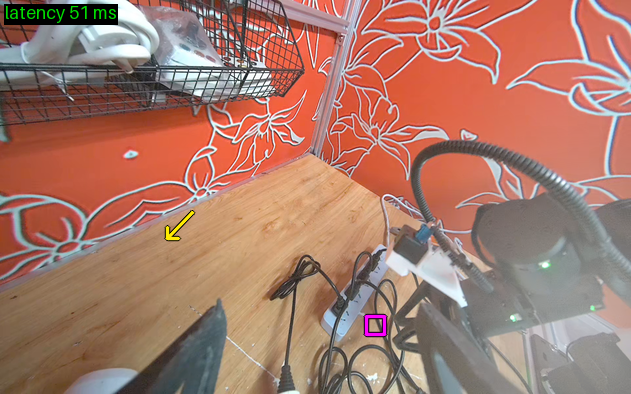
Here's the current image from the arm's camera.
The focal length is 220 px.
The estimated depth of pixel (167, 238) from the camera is 42.5 cm.
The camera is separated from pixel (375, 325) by 40.2 cm.
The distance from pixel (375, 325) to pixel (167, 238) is 42.0 cm.
